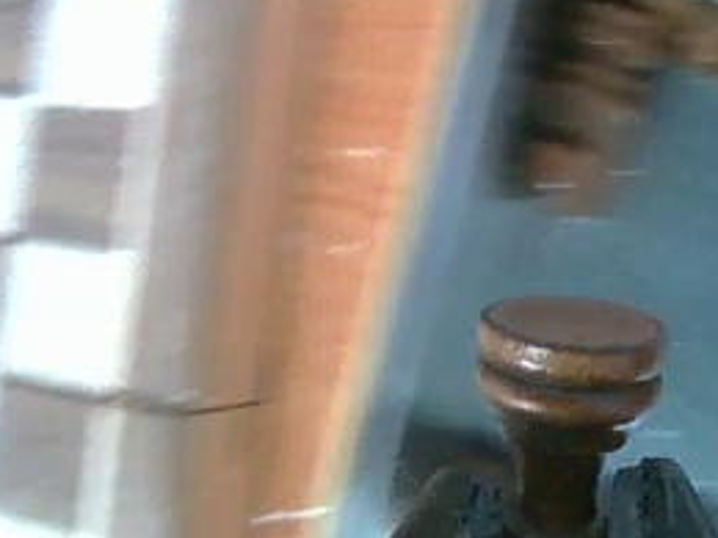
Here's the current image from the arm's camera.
For point (73, 467) versus point (526, 4), the deeper object is point (73, 467).
The depth at point (186, 384) is twenty-two centimetres.
Seen from the camera, point (158, 481) lies at a depth of twenty-two centimetres.
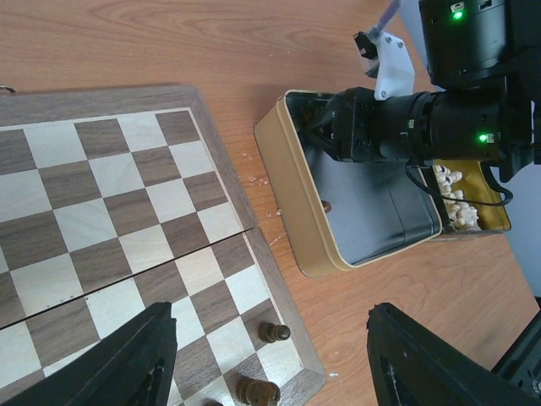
For point (411, 257) versus point (60, 96), the deeper object is point (411, 257).
The depth at point (251, 315) is twenty-six centimetres.
Seen from the camera, point (483, 94) lies at a depth of twenty-three centimetres.
